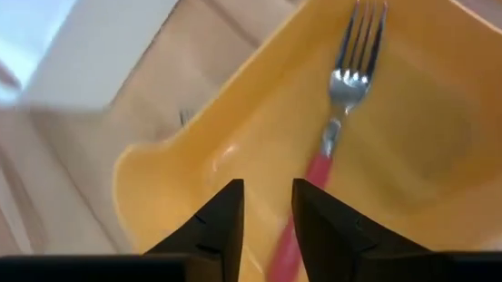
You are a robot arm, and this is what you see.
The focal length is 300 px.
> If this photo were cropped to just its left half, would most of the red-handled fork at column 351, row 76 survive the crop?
no
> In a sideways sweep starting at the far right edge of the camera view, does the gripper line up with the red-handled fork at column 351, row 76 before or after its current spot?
before
